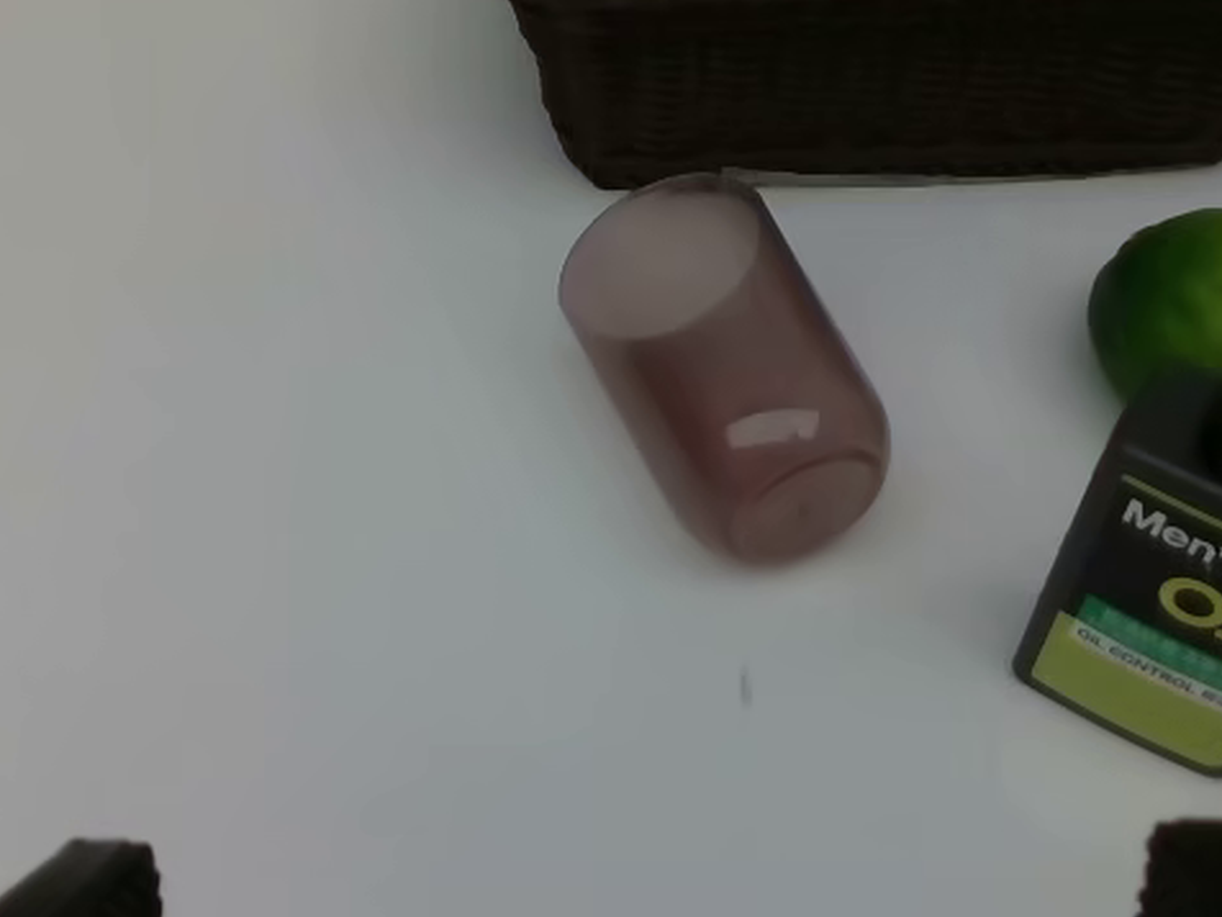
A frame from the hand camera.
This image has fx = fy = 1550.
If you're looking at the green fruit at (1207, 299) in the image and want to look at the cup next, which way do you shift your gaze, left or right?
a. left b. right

a. left

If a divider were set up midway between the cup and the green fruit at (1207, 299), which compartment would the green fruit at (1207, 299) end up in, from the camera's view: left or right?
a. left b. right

b. right

